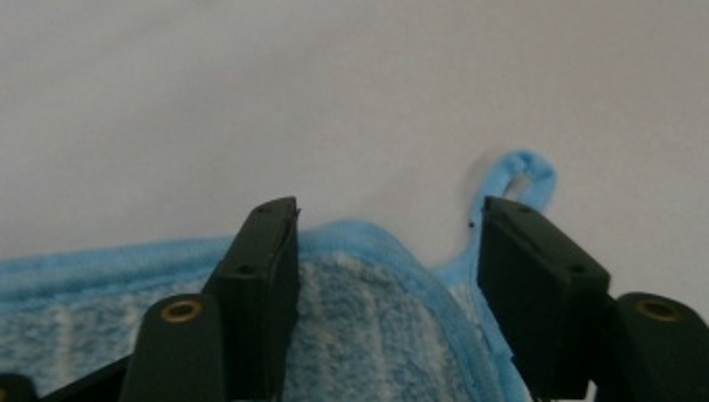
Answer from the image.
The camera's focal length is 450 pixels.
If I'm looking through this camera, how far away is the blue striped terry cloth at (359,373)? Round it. Roughly 0.11 m
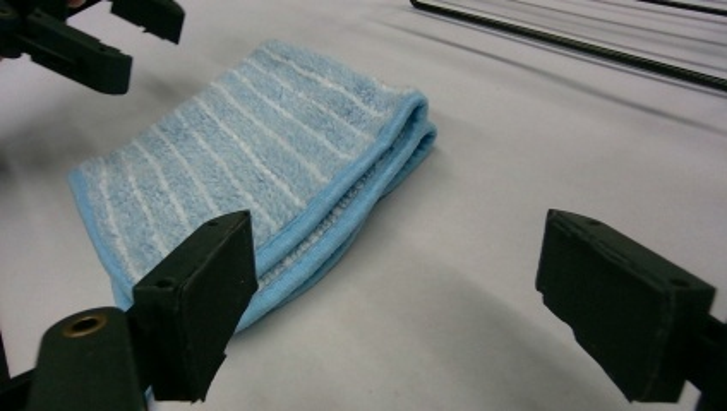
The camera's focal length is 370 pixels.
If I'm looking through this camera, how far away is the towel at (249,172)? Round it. Roughly 0.18 m
